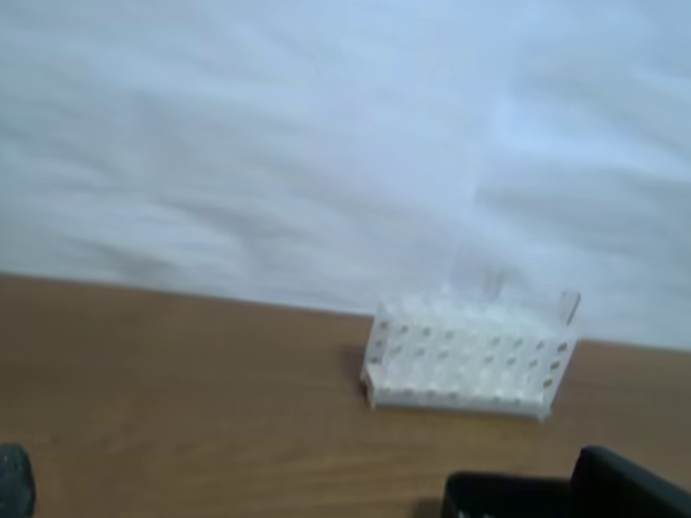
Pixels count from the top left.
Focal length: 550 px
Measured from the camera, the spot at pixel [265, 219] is 62.1 centimetres away.
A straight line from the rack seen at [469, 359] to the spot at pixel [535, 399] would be 8.6 centimetres long.
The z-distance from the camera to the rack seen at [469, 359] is 50.1 centimetres.
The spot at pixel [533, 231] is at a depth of 68.4 centimetres.
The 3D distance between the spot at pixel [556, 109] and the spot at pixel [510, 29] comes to 10.4 centimetres.
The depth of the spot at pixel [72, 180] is 56.7 centimetres.
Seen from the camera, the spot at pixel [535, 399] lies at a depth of 53.0 centimetres.
